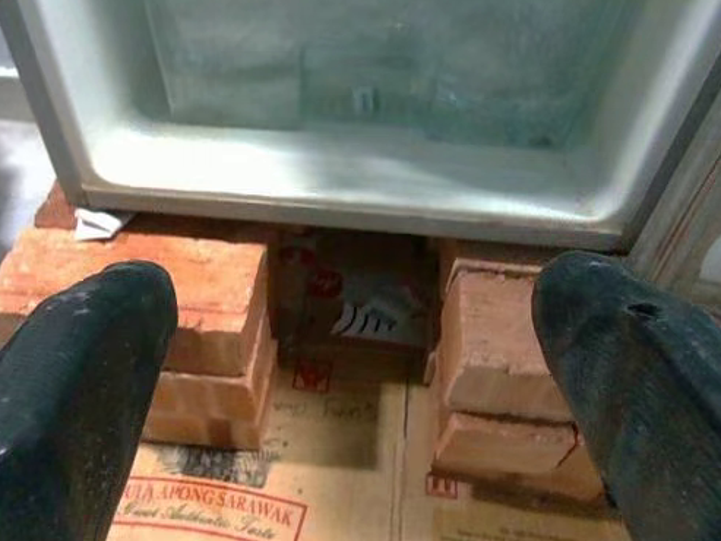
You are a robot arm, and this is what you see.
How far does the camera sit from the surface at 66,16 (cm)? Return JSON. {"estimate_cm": 37.7}
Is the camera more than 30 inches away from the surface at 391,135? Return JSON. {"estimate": false}
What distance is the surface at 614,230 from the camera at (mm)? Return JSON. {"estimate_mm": 445}
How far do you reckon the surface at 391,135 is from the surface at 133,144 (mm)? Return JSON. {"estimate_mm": 213}
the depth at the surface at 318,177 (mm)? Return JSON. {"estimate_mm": 464}
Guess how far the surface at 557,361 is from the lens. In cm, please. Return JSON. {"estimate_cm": 9.8}
